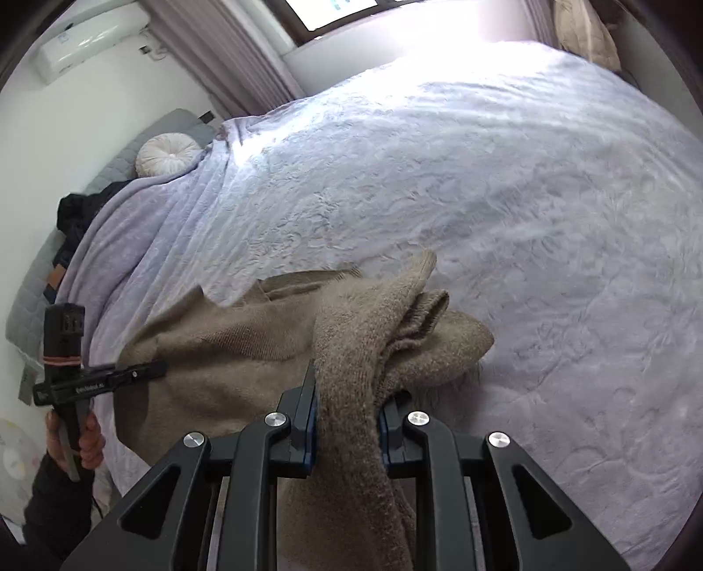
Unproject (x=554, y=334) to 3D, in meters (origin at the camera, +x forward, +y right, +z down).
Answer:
(0.153, 0.153, 0.028)

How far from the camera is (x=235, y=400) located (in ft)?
0.64

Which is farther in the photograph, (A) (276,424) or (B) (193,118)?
(B) (193,118)

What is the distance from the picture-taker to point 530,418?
0.13 metres

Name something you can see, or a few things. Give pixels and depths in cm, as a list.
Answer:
- round cushion (169, 153): 92.2 cm

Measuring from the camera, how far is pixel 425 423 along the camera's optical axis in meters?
0.07

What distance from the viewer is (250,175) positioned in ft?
2.32

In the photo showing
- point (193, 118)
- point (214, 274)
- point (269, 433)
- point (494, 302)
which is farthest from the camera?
point (193, 118)

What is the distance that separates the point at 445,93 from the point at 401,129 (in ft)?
0.61

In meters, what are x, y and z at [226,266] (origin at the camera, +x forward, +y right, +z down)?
(0.457, -0.219, -0.056)

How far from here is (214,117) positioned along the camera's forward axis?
4.925ft

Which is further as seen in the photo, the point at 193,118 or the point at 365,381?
the point at 193,118

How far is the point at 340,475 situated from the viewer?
7.3cm

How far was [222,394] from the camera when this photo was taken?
7.89 inches

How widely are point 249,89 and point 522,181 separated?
1.91 meters

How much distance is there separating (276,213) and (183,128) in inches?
50.40

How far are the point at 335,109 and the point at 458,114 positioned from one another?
20.20 inches

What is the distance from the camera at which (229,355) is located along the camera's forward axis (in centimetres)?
21.9
